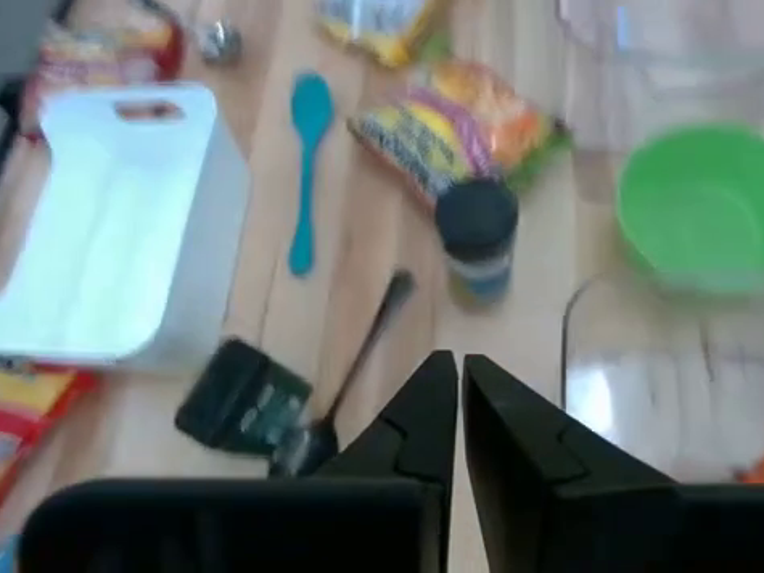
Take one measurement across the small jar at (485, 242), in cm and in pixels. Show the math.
Physical size: about 3.7 cm
Edges: (443, 242), (513, 242)
Size in pixels = 513 - 443 = 70 px
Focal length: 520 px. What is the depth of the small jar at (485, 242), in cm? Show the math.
Distance = focal length * physical size / size in pixels = 520 * 3.7 / 70 = 27.5 cm
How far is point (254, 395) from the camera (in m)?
0.286
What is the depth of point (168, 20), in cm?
51.3
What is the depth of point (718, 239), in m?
0.355
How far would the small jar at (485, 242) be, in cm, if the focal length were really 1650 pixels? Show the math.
Distance = focal length * physical size / size in pixels = 1650 * 3.7 / 70 = 87.2 cm
